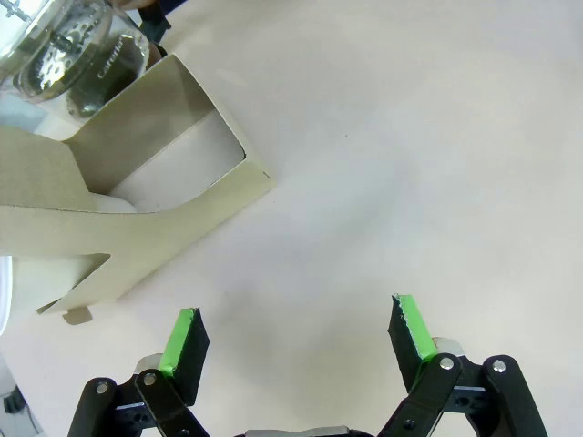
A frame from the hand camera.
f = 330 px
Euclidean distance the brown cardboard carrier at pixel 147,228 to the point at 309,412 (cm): 18.5
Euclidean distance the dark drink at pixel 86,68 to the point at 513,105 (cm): 33.0
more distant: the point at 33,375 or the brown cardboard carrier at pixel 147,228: point at 33,375
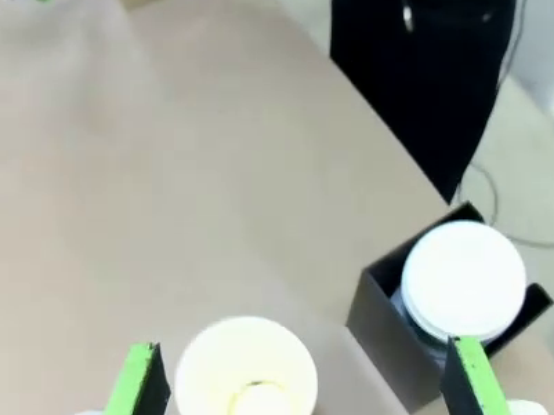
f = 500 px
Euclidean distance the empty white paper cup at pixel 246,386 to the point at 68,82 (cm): 51.5
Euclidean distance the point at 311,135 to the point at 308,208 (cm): 10.2
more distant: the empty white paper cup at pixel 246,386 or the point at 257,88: point at 257,88
